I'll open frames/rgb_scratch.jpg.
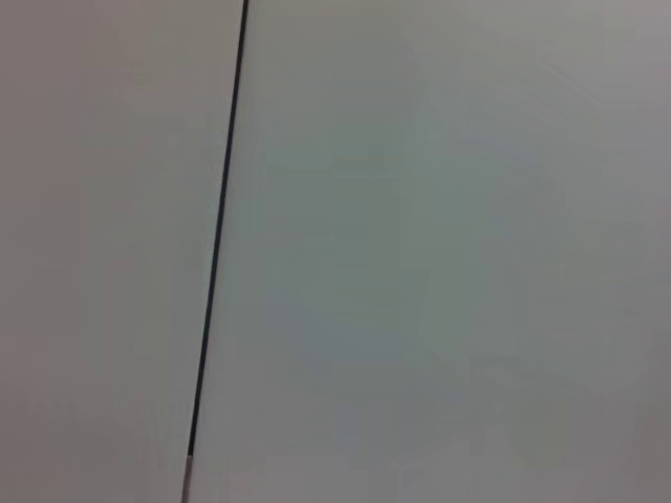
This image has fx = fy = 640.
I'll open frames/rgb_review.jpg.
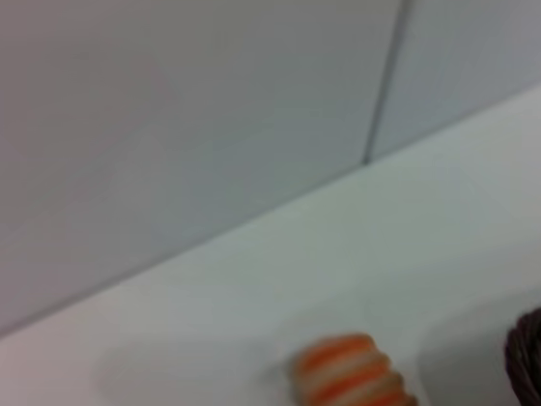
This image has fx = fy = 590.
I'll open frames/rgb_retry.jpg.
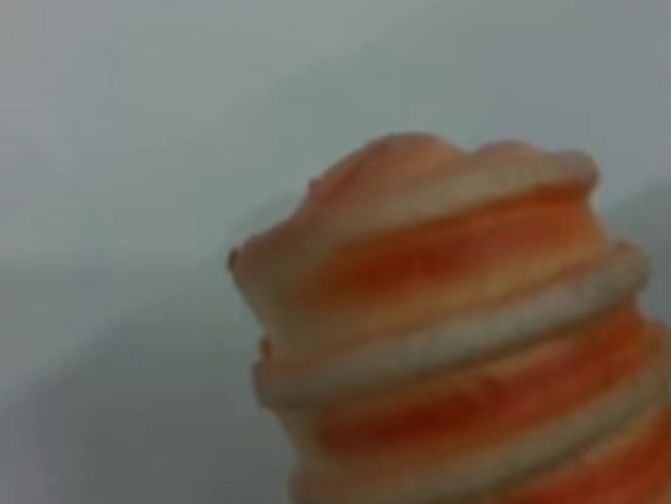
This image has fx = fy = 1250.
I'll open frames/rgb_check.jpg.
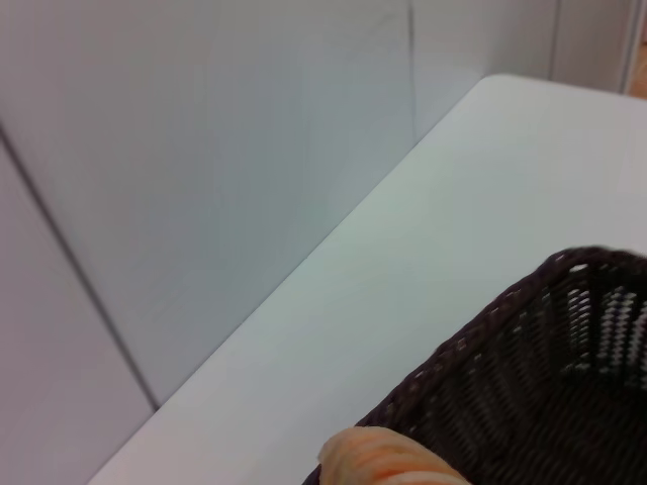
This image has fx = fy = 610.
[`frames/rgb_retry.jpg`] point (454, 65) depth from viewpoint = 11.0 inches
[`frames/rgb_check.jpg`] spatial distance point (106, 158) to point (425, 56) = 15.0 inches
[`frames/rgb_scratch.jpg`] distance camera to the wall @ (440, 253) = 18.5 inches
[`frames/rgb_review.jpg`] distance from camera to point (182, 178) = 14.2 inches
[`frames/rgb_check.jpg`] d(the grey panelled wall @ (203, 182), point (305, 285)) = 7.0 inches
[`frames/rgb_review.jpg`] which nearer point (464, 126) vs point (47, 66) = Point (47, 66)
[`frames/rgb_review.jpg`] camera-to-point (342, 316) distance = 15.3 inches
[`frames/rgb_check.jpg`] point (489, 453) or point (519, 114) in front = Point (489, 453)
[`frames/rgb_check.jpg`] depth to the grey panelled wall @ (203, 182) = 17.3 inches
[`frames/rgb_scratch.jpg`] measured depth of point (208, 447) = 17.0 inches
